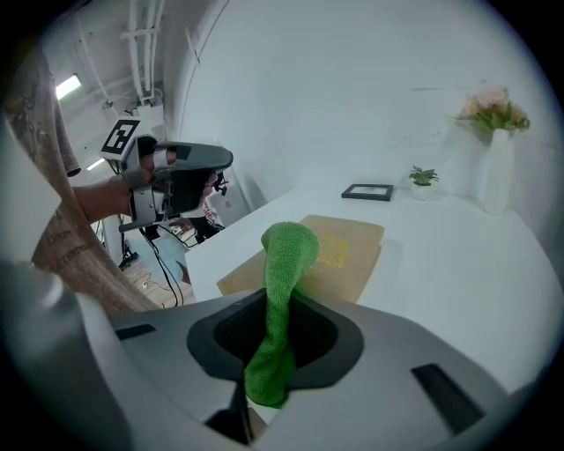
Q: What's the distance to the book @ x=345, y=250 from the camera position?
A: Roughly 16.6 cm.
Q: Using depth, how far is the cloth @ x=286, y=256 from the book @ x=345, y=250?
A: Roughly 10.7 cm.
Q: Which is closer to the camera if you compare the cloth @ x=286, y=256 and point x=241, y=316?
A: Point x=241, y=316.
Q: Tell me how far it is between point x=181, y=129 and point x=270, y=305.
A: Roughly 318.4 cm.
